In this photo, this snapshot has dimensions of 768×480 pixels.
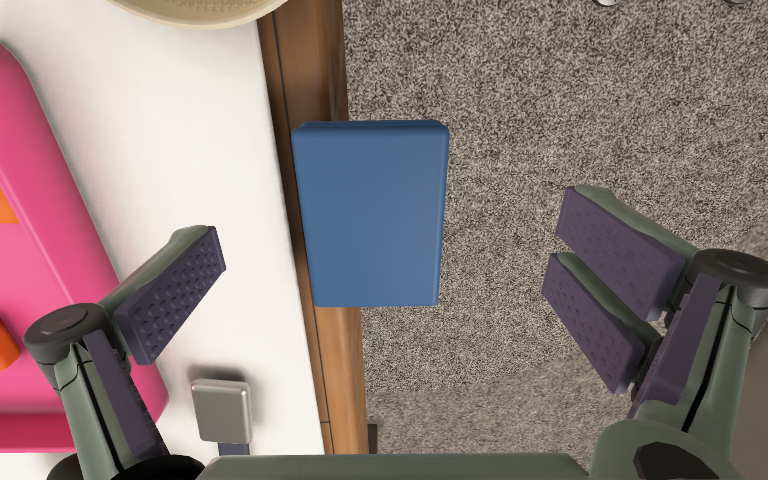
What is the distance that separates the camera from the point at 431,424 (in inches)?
61.09

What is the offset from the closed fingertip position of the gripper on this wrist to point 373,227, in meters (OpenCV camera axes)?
(-0.008, -0.010, 0.117)

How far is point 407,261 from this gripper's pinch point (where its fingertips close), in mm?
132

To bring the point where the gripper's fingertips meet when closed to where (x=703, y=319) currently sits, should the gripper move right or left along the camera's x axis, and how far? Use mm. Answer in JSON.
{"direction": "right", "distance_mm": 53}

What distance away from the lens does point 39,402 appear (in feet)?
1.23

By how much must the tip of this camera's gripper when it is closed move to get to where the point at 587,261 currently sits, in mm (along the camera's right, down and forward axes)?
(61, 5, -22)

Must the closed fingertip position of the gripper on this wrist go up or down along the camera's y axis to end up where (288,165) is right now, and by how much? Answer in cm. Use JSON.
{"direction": "up", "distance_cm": 5.9}

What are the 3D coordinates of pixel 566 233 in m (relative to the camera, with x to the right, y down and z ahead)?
(0.061, -0.002, 0.119)

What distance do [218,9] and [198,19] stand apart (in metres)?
0.02

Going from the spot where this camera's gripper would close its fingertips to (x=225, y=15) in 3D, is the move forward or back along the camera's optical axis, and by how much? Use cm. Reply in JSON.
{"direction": "forward", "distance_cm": 4.0}

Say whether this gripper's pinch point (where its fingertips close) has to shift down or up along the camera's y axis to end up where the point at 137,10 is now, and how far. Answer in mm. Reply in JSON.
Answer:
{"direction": "up", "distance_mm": 108}

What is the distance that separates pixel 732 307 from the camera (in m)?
0.07

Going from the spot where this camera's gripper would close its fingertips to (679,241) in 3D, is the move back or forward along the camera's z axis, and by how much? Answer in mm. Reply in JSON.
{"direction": "back", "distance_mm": 47}

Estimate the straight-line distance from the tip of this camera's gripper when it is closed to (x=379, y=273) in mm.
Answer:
137

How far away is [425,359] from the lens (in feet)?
4.48

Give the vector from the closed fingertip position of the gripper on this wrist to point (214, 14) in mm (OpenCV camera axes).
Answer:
(-84, -112, 44)

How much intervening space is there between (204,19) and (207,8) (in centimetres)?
2.1

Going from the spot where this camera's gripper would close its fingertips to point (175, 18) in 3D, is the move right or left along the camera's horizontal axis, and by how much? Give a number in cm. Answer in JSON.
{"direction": "left", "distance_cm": 9.9}

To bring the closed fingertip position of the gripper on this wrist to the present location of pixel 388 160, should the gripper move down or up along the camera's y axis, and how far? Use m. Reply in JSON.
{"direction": "up", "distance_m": 0.052}

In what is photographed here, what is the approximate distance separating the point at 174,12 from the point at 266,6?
4.8 cm
